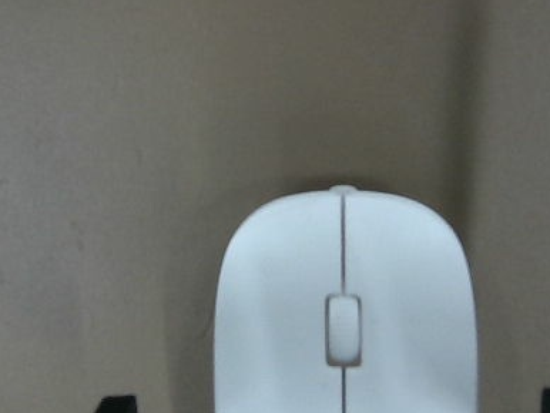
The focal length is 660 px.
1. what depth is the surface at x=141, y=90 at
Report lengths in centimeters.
15
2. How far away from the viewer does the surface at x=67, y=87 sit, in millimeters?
153
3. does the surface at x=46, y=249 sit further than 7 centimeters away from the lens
Yes.
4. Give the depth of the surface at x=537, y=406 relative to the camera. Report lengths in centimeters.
17
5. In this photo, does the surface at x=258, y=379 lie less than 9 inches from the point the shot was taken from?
Yes.
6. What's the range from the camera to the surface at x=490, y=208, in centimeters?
15
